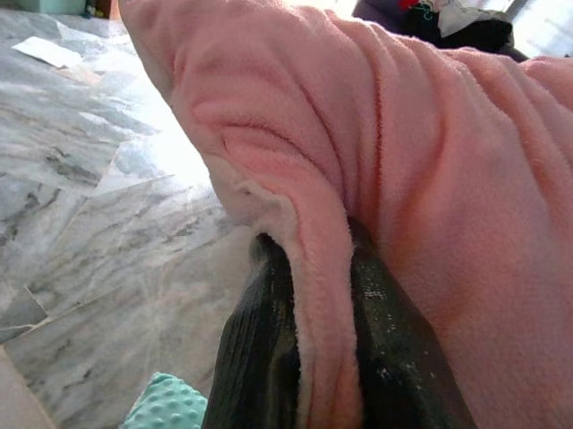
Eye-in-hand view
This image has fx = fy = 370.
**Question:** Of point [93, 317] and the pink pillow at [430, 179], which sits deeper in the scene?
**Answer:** That's point [93, 317].

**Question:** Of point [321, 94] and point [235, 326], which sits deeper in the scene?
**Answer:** That's point [321, 94].

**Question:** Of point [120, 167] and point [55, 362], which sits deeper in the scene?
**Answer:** That's point [120, 167].

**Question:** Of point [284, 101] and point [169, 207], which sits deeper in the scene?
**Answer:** That's point [169, 207].

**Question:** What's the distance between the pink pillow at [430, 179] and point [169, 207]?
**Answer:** Roughly 119 cm.

